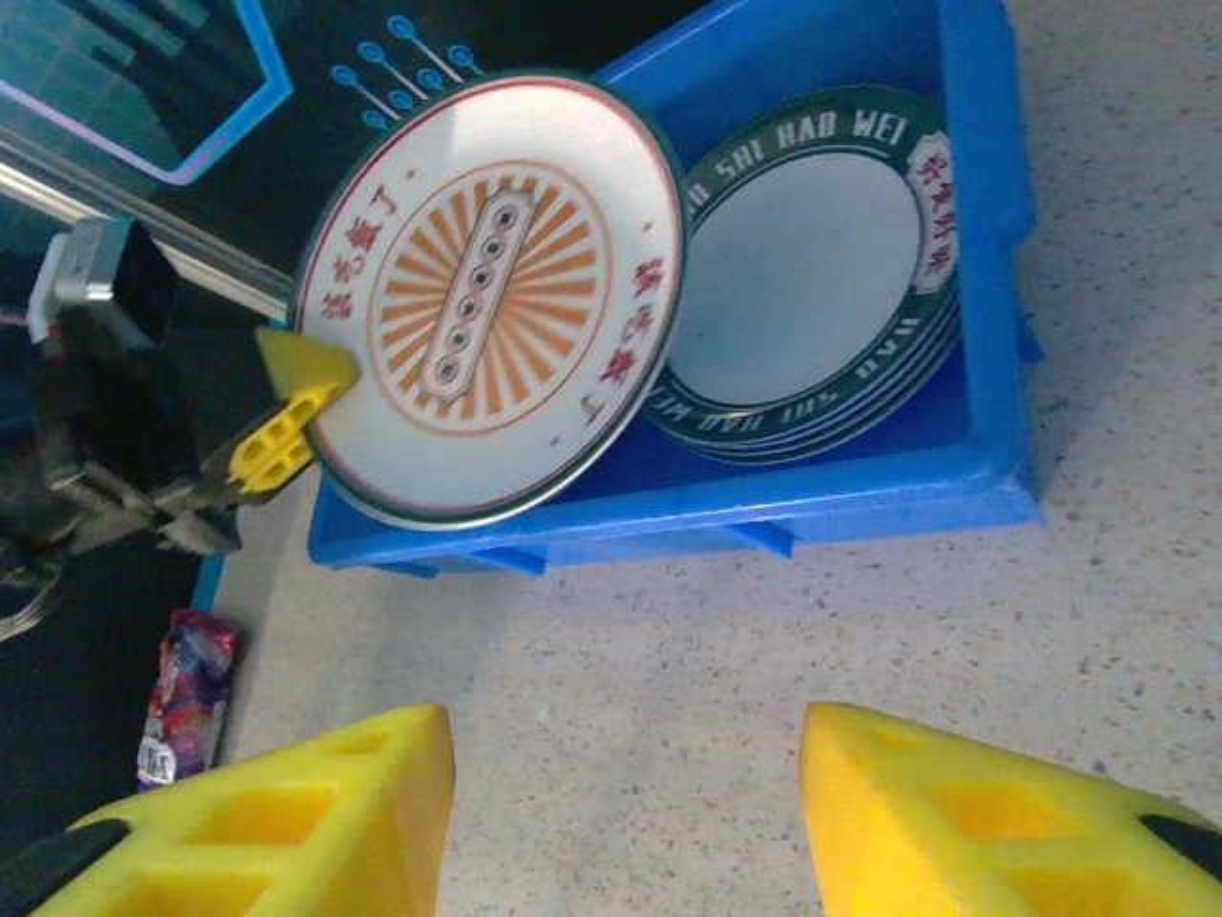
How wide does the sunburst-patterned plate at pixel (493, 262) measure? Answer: Around 17 centimetres, I'd say.
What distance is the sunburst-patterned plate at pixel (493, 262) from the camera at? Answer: 29 centimetres.
